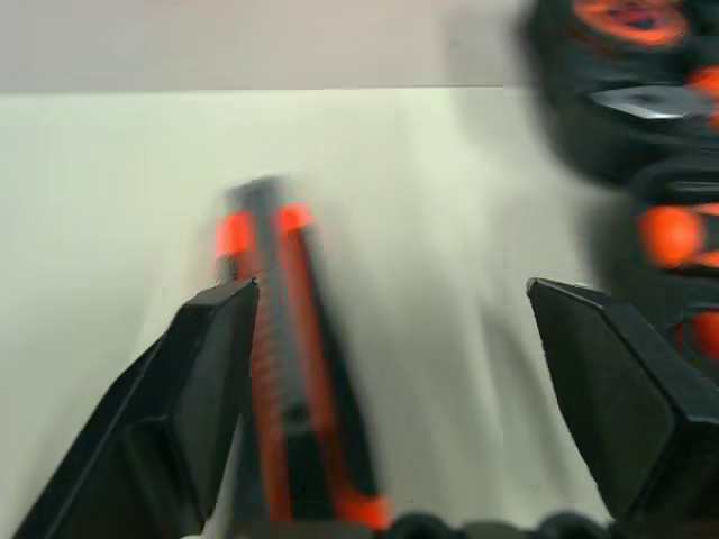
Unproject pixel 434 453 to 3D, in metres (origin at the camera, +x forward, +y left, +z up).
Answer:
(0.112, -0.019, -0.046)

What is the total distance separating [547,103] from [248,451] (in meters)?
0.179

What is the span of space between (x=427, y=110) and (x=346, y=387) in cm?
12.7

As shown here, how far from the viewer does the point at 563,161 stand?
17.5cm

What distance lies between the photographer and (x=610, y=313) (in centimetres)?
7.5

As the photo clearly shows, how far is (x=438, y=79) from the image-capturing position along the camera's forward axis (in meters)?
0.199

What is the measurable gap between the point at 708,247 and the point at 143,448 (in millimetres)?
159

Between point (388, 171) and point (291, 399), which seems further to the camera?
point (388, 171)

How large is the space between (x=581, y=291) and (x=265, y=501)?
0.080 m

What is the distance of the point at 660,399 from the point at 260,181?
0.131 meters

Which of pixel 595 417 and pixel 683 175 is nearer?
pixel 595 417

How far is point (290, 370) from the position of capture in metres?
0.113

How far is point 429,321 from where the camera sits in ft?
0.434

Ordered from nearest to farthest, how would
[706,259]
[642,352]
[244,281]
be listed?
1. [642,352]
2. [244,281]
3. [706,259]

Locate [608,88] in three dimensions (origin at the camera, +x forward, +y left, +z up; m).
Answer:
(0.169, -0.097, 0.071)

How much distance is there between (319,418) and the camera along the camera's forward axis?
0.350 feet

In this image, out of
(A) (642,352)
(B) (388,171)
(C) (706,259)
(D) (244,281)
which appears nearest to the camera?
(A) (642,352)

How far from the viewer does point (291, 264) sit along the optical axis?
0.131m

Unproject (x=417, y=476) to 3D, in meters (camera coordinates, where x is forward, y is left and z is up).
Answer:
(0.108, -0.015, -0.050)

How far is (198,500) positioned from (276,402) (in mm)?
41

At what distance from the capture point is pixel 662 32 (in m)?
0.186

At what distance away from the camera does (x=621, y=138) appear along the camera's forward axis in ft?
0.516
